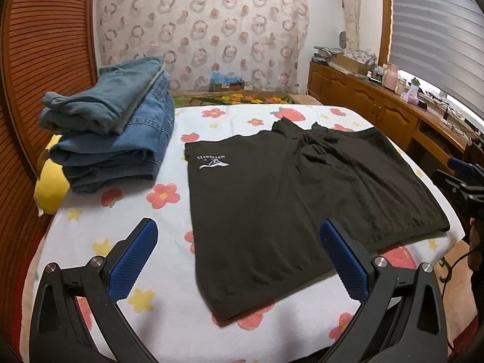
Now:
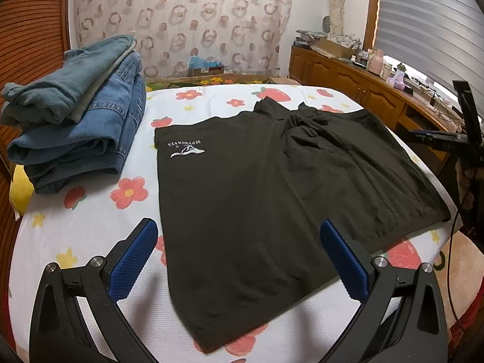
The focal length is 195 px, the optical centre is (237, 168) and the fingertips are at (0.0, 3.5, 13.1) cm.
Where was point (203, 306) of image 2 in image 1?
[222, 285]
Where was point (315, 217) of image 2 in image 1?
[317, 221]
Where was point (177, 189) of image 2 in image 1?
[204, 195]
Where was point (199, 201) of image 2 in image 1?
[224, 205]
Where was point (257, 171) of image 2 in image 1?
[272, 182]
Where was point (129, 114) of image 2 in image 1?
[162, 129]
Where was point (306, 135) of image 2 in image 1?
[316, 152]
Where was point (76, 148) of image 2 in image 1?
[117, 155]
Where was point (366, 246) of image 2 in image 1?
[365, 247]
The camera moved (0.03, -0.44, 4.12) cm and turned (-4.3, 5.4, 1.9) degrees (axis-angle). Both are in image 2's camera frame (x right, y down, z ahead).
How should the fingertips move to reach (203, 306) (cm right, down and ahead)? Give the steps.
Match in image 1: (222, 285)
Lens distortion: too large to triangulate
Depth: about 10.4 cm
Right of the camera: about -2.3 cm
Down from the camera: about 9.2 cm
Offset = (right, down, depth) - fingertips = (-2.3, 9.2, 10.4) - (0.0, 3.5, 13.1) = (-2.3, 5.7, -2.7) cm
Between the fingers? no
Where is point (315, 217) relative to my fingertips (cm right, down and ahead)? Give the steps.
Match in image 1: (317, 221)
Lens distortion: too large to triangulate
Depth: about 16.1 cm
Right of the camera: about 6.9 cm
Down from the camera: about 4.4 cm
Offset = (right, down, depth) - fingertips = (6.9, 4.4, 16.1) - (0.0, 3.5, 13.1) = (6.9, 0.9, 3.0) cm
Between the fingers? no
